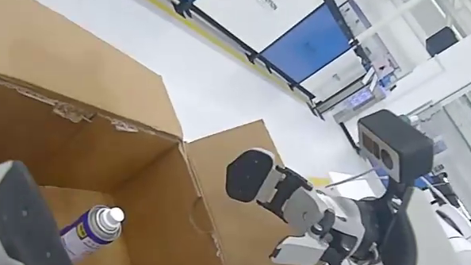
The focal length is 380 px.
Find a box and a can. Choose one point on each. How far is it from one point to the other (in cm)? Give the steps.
Box: pixel (59, 127), depth ≈ 41.2 cm
Can: pixel (91, 231), depth ≈ 41.8 cm
Difference in the image plane ≈ 12.0 cm
Depth difference = 41.8 - 41.2 = 0.6 cm
Distance = √(difference in the image plane² + depth difference²) = √(12.0² + 0.6²) = 12.0 cm
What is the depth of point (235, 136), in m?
0.519
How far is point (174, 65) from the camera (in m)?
2.640
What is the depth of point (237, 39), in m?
3.834
